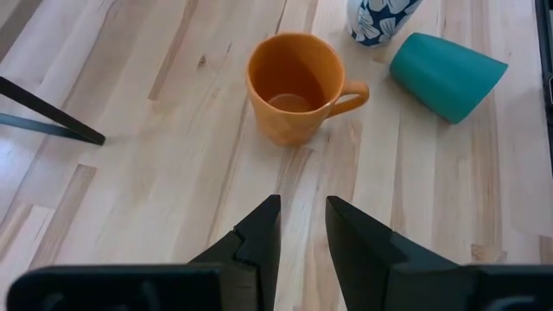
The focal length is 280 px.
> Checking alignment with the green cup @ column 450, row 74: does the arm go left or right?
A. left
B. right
B
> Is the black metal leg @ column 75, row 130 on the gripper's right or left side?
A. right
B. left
B
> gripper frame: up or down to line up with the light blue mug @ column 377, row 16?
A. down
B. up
B
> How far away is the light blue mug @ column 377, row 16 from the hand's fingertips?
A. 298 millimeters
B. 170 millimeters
A
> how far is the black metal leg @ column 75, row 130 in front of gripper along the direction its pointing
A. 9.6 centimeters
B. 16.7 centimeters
B
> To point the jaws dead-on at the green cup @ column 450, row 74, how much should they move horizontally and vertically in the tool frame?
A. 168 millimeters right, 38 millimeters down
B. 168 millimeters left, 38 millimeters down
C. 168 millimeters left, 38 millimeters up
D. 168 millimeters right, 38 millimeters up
D
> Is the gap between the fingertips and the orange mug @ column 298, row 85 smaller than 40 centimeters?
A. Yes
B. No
A
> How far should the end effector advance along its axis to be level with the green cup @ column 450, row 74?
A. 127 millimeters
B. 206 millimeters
B
